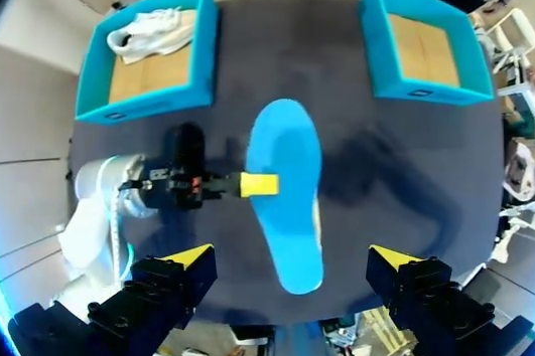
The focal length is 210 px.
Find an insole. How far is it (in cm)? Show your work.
Location: (288, 177)
Endpoints: (250, 197), (317, 196)
Span in the image = √((317 - 250)² + (197 - 196)²) = 67 px
Physical span ≈ 7.5 cm
Distance = focal length × physical span / span in the image = 210 × 7.5 / 67 = 23.5 cm
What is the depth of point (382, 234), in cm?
52.9
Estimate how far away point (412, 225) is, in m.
0.536
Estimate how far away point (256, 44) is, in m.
0.467
